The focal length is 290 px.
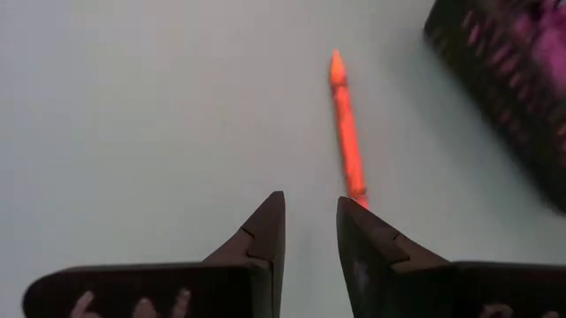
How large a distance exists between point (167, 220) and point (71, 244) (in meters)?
0.049

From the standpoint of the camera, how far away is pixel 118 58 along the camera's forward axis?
0.160 metres

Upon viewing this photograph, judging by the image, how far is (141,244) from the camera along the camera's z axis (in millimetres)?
145

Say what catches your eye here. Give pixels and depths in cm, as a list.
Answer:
- orange-red crayon [348,124]: 15.4 cm

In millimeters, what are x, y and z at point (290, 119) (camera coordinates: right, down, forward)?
(2, -23, 161)

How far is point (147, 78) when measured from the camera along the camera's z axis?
0.159 m

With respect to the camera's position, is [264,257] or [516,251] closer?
[264,257]

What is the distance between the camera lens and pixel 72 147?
151 millimetres

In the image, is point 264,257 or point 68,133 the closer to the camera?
point 264,257

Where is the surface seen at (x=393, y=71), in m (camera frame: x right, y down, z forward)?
(0.063, -0.053, 0.169)

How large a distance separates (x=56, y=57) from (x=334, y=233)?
18.2 cm

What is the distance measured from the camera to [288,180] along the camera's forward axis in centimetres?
15.5

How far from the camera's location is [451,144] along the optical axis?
0.165 m

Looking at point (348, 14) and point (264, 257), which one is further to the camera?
point (348, 14)

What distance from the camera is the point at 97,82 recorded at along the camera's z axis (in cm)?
15.7

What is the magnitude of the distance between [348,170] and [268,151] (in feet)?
0.145

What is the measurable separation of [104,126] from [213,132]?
0.191 ft

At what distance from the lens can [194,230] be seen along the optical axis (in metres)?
0.148
